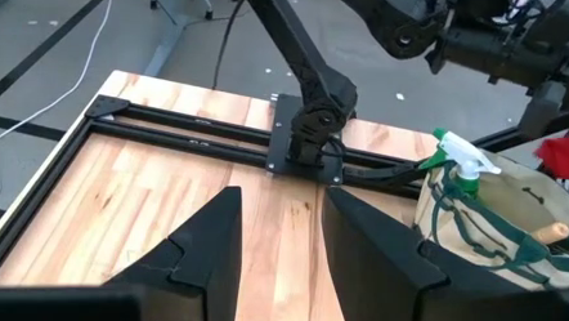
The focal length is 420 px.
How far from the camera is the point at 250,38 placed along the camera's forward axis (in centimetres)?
270.2

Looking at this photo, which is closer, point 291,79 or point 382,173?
point 382,173

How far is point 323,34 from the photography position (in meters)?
2.926

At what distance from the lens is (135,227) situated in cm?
57.0

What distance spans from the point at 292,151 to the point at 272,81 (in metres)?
1.770

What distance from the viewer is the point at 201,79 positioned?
228.5 cm

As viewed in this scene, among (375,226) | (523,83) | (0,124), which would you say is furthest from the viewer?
(0,124)

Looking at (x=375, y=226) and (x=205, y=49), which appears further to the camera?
(x=205, y=49)

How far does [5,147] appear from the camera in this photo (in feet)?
5.480

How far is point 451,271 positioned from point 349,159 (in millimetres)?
674

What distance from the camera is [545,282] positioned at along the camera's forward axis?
51.3 cm

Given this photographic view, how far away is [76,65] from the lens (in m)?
2.155

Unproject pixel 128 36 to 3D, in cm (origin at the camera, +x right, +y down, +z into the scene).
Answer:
(-95.9, -75.7, 243.8)

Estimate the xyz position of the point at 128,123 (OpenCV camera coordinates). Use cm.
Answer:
(-27.2, -6.5, 70.0)

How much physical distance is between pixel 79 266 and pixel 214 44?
2232mm

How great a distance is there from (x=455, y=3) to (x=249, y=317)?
434 mm

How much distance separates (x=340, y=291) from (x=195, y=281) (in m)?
0.044

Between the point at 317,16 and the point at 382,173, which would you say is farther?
the point at 317,16

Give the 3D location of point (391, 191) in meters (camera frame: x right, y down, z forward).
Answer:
(0.175, 0.050, 0.709)

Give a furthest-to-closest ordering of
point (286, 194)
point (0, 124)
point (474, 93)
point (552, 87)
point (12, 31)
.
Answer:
1. point (474, 93)
2. point (12, 31)
3. point (0, 124)
4. point (286, 194)
5. point (552, 87)

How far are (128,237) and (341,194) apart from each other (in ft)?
1.703

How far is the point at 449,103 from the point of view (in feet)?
8.456

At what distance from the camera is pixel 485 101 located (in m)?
2.659
